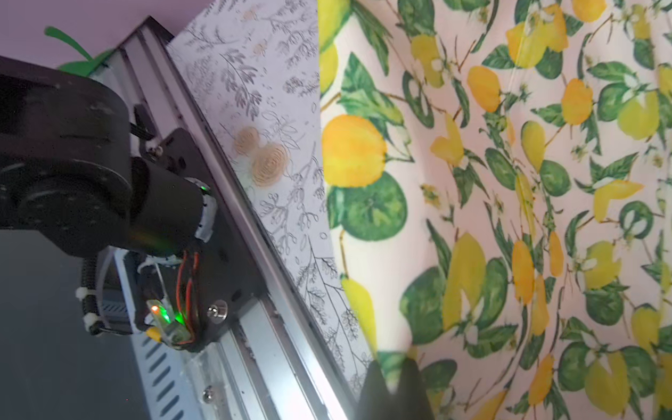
Measured from the camera, point (175, 395) is 297 mm away.
Between point (398, 116) and the lemon skirt at (609, 144), the lens is nearest to point (398, 116).
From the viewpoint of this photo, point (538, 55) is 184 mm away.
Point (420, 324) has a depth from the camera of 90 mm.
From the lens, point (283, 104) is about 349 mm away.
In the real scene, the lemon skirt at (609, 144) and point (283, 104) are separated by 273 mm, point to point.
Looking through the camera, point (336, 89) is about 101 mm away.
The image puts point (453, 46) at a depth of 146 mm.
